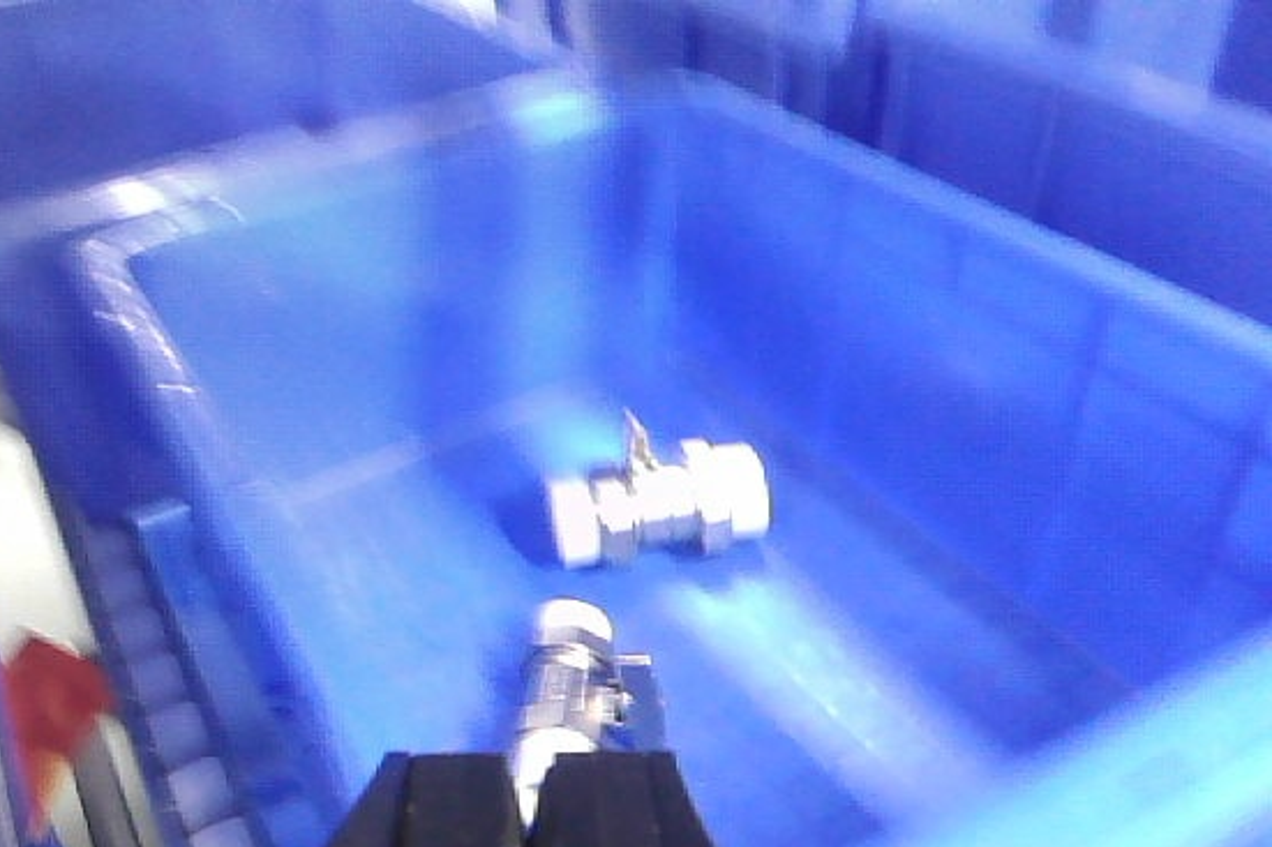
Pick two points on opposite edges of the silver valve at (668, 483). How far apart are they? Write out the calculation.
Physical size ≈ 9.8 cm
Edges: (547, 496), (765, 473)
Apparent size = √((765 − 547)² + (496 − 473)²) = 219 px
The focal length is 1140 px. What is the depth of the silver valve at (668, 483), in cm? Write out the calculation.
Distance from the camera = focal length × physical size ÷ apparent size = 1140 × 9.8 ÷ 219 = 51.0 cm
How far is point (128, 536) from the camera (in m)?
0.607
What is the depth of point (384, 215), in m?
0.534
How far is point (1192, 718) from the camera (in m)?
0.257
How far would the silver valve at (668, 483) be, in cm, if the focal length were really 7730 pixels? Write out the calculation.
Distance from the camera = focal length × physical size ÷ apparent size = 7730 × 9.8 ÷ 219 = 345.9 cm
